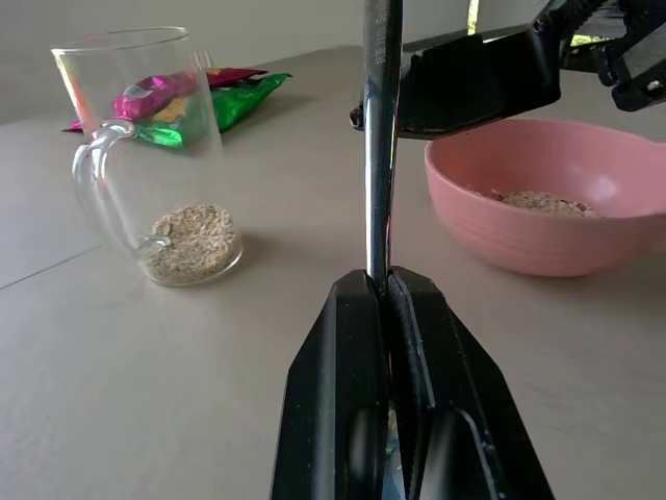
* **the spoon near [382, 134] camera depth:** 3.5 inches
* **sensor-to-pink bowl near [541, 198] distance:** 10.5 inches
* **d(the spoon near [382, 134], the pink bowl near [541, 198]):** 8.6 inches
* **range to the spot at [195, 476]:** 5.4 inches
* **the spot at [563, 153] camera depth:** 10.5 inches
